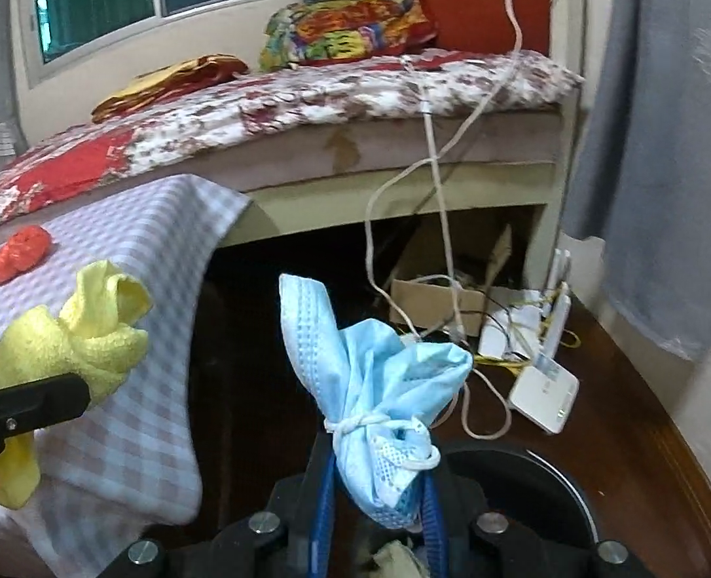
Q1. Can you tell how far the yellow cloth at (62, 343) is from the camera?
A: 0.128m
B: 0.067m
A1. A

Q2. Can you tell how far the spot at (629, 444) is from the camera?
A: 0.305m
B: 0.561m
A2. B

Q3. Can you tell how far the round black bin at (566, 500) is from the camera?
A: 0.313m
B: 0.672m
C: 1.441m
A3. A

Q4. Can you tell how far the balled light-blue face mask at (380, 388) is from the camera?
A: 0.040m
B: 0.113m
C: 0.067m
A4. B

Q5. Can you tell how far the spot at (292, 141) is from the camera?
A: 0.619m
B: 0.294m
C: 1.302m
D: 0.140m
A5. A

Q6. Can you tell how far the spot at (674, 239) is from the camera?
A: 0.155m
B: 0.075m
C: 0.318m
D: 0.037m
A6. C

Q7. quick check: the bed at (304, 107) or the spot at (142, 307) closer to cam?
A: the spot at (142, 307)
B: the bed at (304, 107)
A7. A

Q8. So how far is the yellow cloth at (62, 343) from the balled light-blue face mask at (380, 388)?
A: 0.125m
B: 0.028m
C: 0.014m
D: 0.059m
A8. A

